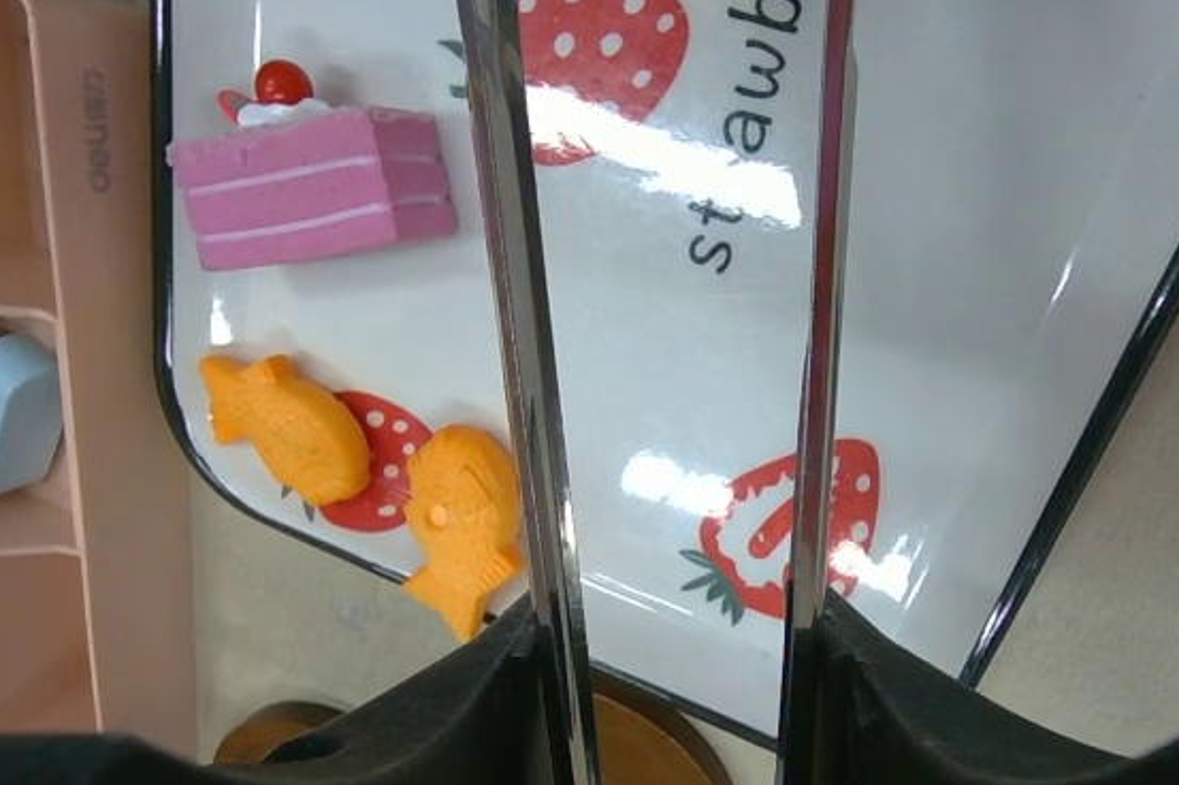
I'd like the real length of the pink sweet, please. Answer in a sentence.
End to end, the pink sweet spans about 70 mm.
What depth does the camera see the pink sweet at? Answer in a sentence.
In camera coordinates, the pink sweet has a depth of 206 mm.
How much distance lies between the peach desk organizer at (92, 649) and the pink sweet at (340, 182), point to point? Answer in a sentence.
The estimated distance from the pink sweet at (340, 182) to the peach desk organizer at (92, 649) is 194 mm.
